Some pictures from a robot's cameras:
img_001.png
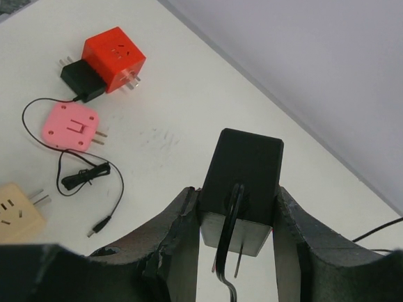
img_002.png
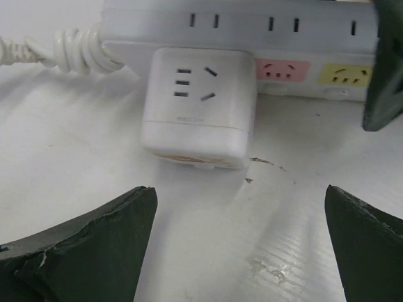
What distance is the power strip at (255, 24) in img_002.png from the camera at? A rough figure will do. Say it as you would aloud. Fifteen centimetres
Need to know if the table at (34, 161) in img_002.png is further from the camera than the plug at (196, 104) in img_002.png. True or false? True
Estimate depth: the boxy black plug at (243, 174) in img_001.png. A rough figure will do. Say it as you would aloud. Fourteen centimetres
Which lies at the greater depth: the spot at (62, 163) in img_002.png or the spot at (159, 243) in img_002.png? The spot at (62, 163) in img_002.png
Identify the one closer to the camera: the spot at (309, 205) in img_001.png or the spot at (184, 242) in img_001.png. The spot at (184, 242) in img_001.png
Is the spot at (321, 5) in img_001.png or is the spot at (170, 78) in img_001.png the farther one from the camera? The spot at (170, 78) in img_001.png
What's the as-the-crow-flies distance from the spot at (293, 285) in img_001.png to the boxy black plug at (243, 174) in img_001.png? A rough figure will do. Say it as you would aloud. Six centimetres
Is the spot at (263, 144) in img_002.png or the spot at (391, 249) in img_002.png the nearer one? The spot at (391, 249) in img_002.png
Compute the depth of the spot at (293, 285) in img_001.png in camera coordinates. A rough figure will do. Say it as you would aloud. Eight centimetres
